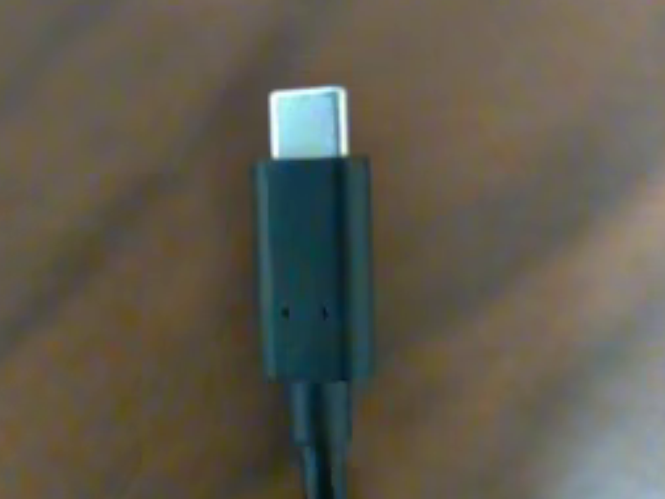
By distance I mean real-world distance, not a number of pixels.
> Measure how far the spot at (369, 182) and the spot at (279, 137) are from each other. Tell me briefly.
~1.1 cm
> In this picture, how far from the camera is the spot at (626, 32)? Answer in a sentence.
The spot at (626, 32) sits about 9.5 cm away.
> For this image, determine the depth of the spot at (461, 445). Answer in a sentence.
The spot at (461, 445) sits about 9.7 cm away.
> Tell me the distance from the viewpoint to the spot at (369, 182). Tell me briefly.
Approximately 9.4 cm.
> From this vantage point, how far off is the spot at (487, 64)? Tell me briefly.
Roughly 9.4 cm.
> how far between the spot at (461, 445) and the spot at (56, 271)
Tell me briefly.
Around 5.0 cm, point to point.
